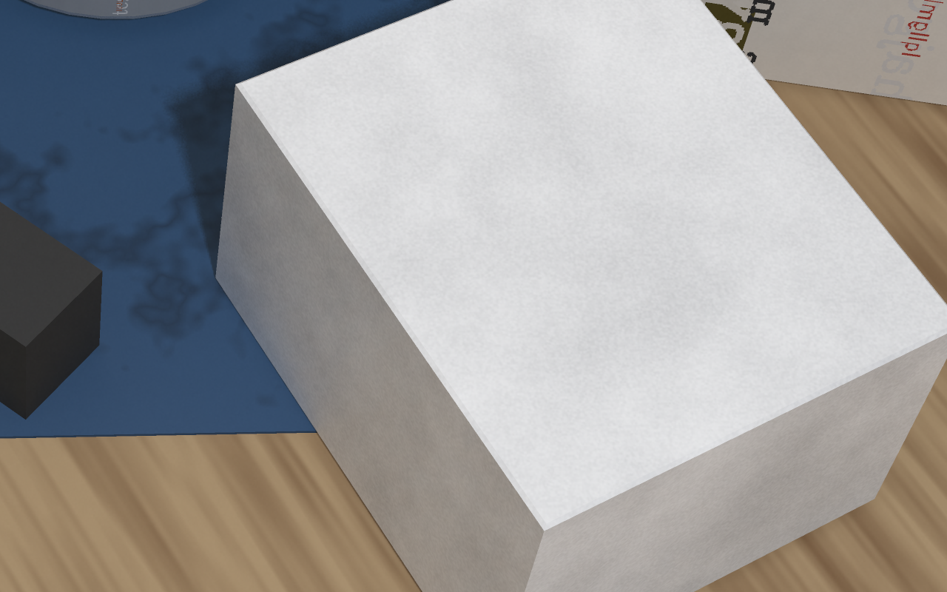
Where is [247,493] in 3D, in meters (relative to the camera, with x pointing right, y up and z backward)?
(-0.047, -0.041, -0.560)

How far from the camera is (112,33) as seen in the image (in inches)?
24.50

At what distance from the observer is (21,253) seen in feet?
1.81

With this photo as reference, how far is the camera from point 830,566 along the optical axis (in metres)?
0.57

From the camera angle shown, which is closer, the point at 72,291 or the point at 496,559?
the point at 496,559

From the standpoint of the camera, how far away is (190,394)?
570mm

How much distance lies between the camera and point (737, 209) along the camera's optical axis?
531 mm

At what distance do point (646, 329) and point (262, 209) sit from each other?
86 millimetres

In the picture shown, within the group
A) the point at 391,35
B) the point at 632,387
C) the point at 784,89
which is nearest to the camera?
the point at 632,387

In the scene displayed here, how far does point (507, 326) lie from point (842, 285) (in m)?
0.07

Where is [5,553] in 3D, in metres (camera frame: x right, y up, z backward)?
(-0.094, -0.052, -0.544)

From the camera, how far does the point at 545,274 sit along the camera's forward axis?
515 mm

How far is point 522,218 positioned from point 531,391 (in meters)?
0.04

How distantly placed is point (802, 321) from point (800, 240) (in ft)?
0.06

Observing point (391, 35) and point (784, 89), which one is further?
point (784, 89)

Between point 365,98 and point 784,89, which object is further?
point 784,89

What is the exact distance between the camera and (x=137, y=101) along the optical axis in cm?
61.2

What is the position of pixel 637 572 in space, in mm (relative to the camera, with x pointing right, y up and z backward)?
(32, -54, -530)

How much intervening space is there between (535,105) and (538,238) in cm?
3.3

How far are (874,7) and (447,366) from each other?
0.17 meters

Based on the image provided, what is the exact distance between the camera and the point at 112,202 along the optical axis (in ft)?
1.95

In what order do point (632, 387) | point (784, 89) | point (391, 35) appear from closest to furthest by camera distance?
point (632, 387) → point (391, 35) → point (784, 89)

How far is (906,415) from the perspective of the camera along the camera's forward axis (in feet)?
1.79
